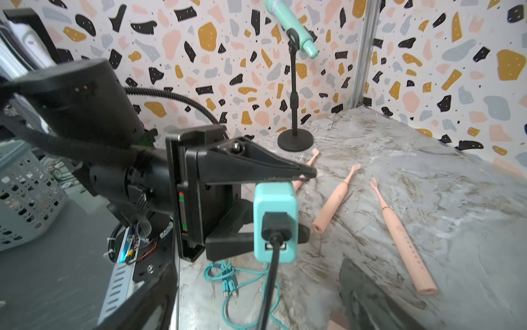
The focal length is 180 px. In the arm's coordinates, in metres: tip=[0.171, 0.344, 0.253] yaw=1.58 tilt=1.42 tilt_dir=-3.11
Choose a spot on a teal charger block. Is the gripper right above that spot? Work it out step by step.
Teal charger block: at (275, 198)
Going straight down, the gripper lands at: (263, 281)
Error right in the picture ≈ 0.010 m
Error up in the picture ≈ 0.027 m
Picture right, in the arm's axes = (cos(yaw), sin(yaw)) = (cos(1.58), sin(1.58)) = (-0.009, 1.000)
Picture up, in the arm's axes = (-sin(yaw), cos(yaw)) = (-1.000, -0.009)
Move = error right × picture right + error up × picture up = 0.010 × (-0.009, 1.000) + 0.027 × (-1.000, -0.009) = (-0.027, 0.010) m
Target = tip + move = (0.171, 0.344) + (-0.027, 0.010) = (0.144, 0.354) m
Distance to move = √((-0.027)² + 0.010²) = 0.029 m
Lined up (within 0.02 m)? 0.029 ≥ 0.02, so no
